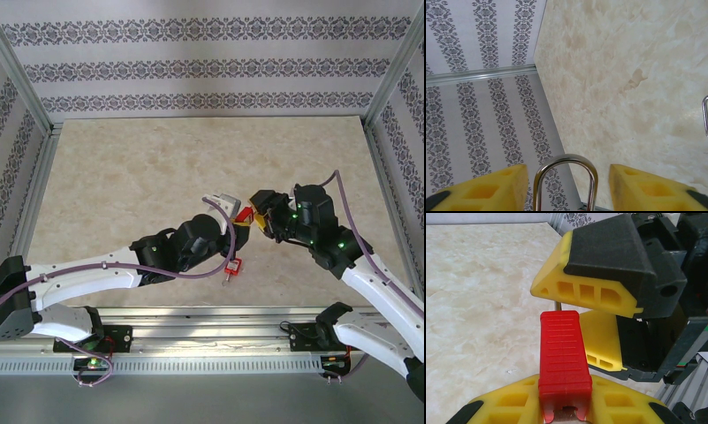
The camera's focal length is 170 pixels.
quick q: the spot at (x=501, y=28) under 1 metre from the cam? (Y/N) Y
quick q: the counter at (x=624, y=66) under 0.46 metres from the cam? (Y/N) Y
quick q: the spot at (x=542, y=145) under 1 metre from the cam? (Y/N) Y
quick q: the spot at (x=637, y=156) under 0.2 metres from the cam? (Y/N) N
quick q: the spot at (x=531, y=51) under 2 metres from the cam? (Y/N) Y
quick q: the spot at (x=451, y=43) under 0.39 metres from the cam? (Y/N) N
